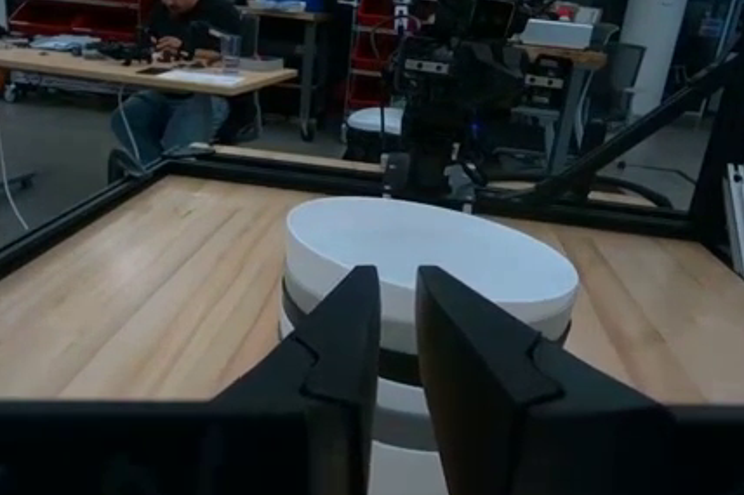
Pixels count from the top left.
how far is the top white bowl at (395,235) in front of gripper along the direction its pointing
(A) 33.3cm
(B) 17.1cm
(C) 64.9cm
B
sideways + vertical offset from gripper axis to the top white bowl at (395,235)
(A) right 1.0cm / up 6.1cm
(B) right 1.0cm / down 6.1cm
B
